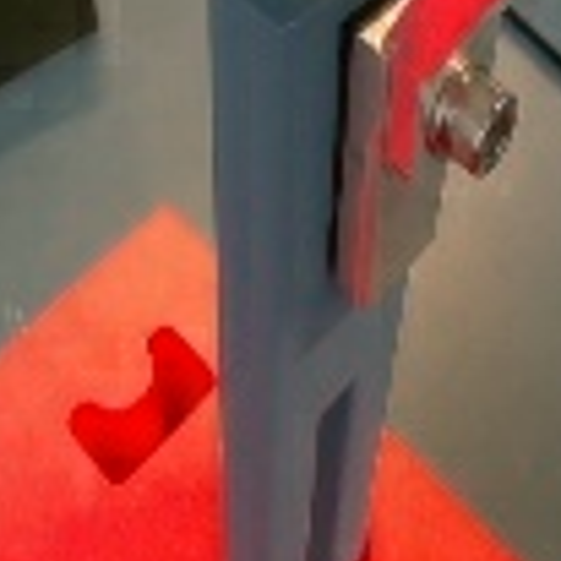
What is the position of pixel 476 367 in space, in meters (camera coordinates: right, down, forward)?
(0.076, 0.026, 0.329)

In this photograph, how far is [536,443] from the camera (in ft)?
1.025

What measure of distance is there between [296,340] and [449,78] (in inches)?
2.00

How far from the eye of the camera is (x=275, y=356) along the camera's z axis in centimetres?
15.5

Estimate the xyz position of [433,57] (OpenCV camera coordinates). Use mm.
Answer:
(21, -23, 121)

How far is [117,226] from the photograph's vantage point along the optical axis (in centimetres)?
36.7

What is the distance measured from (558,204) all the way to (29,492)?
242mm

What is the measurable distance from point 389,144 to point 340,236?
2.0 cm

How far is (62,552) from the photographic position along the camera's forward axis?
23.6 cm

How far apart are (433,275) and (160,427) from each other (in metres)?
0.132

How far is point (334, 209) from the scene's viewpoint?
144 millimetres

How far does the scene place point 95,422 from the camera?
0.864 feet

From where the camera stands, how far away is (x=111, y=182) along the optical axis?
380 millimetres

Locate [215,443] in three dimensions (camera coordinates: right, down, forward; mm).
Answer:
(-20, 37, 254)

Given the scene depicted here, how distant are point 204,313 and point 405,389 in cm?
8.9

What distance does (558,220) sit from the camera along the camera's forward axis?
36.7 centimetres

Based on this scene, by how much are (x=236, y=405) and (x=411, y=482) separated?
10.0 cm

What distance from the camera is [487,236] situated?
0.362m
